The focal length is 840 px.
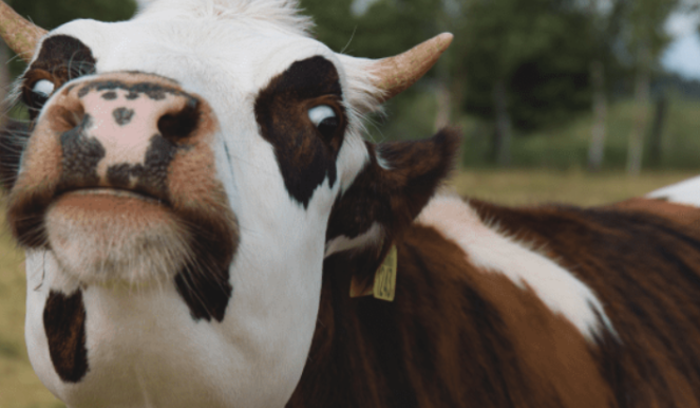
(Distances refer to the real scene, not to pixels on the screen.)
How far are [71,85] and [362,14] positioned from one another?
26.8 meters

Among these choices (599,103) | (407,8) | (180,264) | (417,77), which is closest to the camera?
(180,264)

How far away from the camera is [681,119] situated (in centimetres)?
4878

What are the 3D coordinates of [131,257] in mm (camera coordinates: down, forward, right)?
(75, 1192, -307)

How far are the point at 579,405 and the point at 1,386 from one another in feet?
16.4

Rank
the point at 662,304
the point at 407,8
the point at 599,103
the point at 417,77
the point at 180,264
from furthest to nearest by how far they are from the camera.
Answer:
the point at 599,103, the point at 407,8, the point at 662,304, the point at 417,77, the point at 180,264

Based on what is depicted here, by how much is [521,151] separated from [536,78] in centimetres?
374

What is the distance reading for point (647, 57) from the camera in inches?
1113

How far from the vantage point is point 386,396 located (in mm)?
1799

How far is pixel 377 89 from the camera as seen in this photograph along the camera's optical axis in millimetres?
1735

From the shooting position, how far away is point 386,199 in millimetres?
1741

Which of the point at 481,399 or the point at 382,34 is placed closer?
the point at 481,399

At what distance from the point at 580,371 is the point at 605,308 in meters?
0.30

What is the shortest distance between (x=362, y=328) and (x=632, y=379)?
2.65ft

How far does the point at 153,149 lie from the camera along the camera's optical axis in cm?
120

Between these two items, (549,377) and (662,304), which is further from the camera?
(662,304)

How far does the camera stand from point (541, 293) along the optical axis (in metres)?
2.22

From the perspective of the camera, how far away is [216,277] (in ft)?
4.15

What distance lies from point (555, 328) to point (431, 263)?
0.37m

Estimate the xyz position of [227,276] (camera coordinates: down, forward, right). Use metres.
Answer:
(0.11, 1.29, -0.19)

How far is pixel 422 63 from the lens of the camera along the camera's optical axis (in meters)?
1.79

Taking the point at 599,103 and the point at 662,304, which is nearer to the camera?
the point at 662,304

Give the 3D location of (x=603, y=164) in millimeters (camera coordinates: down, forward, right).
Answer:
(-1517, 31764, 9727)
